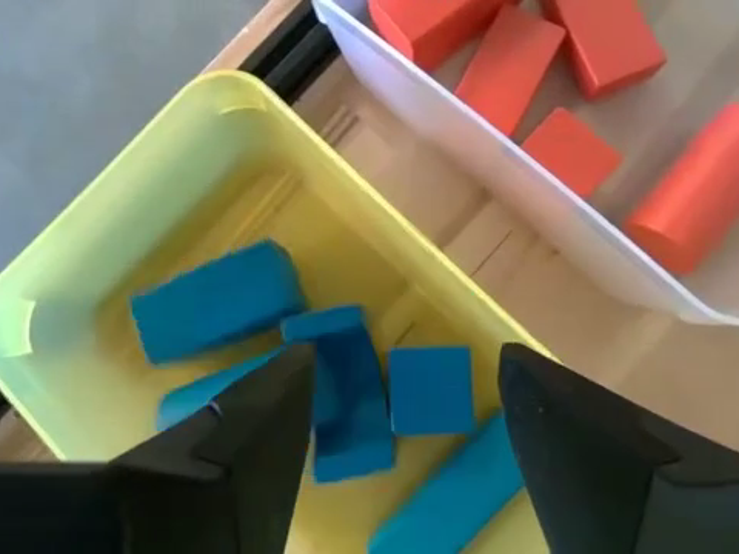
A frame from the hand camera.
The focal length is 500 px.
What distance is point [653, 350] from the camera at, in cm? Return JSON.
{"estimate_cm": 19.7}

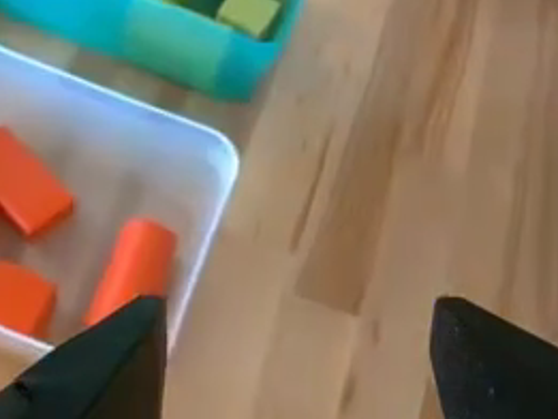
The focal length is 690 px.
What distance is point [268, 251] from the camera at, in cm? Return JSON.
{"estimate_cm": 38.4}

